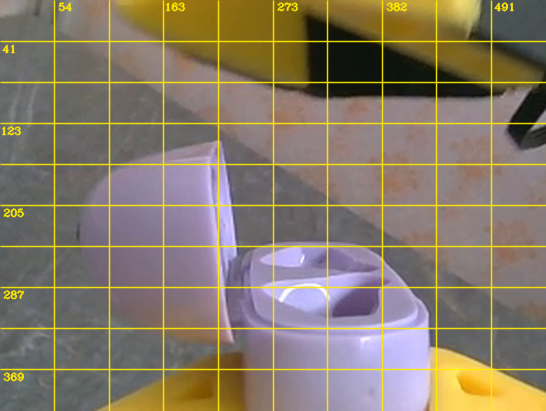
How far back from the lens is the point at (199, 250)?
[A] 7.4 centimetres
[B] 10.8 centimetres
A

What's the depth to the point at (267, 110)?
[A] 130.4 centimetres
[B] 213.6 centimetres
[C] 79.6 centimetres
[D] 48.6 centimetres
C

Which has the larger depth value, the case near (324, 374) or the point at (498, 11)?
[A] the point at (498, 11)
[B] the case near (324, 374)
A

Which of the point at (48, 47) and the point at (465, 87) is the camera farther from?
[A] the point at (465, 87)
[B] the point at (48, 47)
B

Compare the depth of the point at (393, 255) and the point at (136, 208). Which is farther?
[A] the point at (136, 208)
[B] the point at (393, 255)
B

